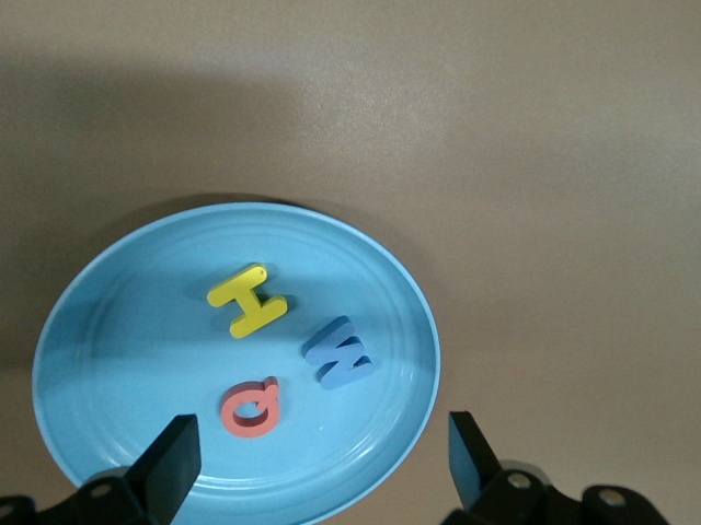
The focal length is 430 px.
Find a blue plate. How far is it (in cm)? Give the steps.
Pixel: (135, 352)
Edge pixels: (34, 364), (438, 364)
Size in pixels = 438 - 34 = 404 px
True size ≈ 19.3 cm
Distance from the camera = focal length * true size / size in pixels = 430 * 19.3 / 404 = 20.5 cm
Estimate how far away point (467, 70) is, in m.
0.210
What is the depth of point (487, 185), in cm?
23.2
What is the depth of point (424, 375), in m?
0.239
